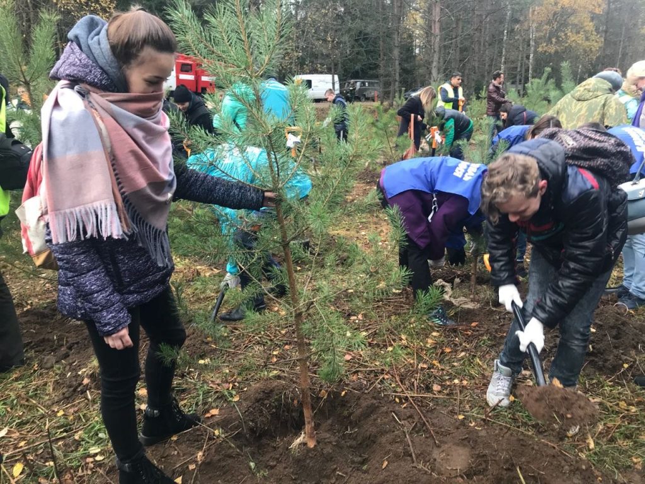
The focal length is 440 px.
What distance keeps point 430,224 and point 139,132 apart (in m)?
2.02

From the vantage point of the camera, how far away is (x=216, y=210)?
1882 millimetres

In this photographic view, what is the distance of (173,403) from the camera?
2.08 meters

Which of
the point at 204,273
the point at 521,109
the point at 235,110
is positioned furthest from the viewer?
the point at 521,109

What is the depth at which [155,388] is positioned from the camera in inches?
76.5

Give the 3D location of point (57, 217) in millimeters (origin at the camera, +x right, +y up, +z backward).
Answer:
(-737, 69, -1221)

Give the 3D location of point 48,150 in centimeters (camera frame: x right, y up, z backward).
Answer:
(-75, 25, -120)

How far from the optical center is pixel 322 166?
1.79m

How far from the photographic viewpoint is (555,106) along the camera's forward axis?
13.9ft

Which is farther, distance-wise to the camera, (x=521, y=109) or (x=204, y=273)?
(x=521, y=109)

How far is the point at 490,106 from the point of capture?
317 inches

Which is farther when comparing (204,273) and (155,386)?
(204,273)

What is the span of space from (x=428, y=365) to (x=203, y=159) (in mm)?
1900

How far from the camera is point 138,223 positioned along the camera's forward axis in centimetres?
147

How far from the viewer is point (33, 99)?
9.67 ft

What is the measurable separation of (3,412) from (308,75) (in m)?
22.5

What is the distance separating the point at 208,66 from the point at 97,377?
6.78ft

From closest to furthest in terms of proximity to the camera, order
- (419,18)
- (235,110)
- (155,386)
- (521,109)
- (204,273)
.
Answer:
(235,110)
(155,386)
(204,273)
(521,109)
(419,18)

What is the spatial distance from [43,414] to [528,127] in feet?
13.1

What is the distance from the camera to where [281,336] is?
123 inches

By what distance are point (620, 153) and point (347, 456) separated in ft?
5.93

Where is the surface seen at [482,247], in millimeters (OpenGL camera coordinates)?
(1154, -43, -3160)

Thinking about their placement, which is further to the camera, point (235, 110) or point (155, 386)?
point (155, 386)
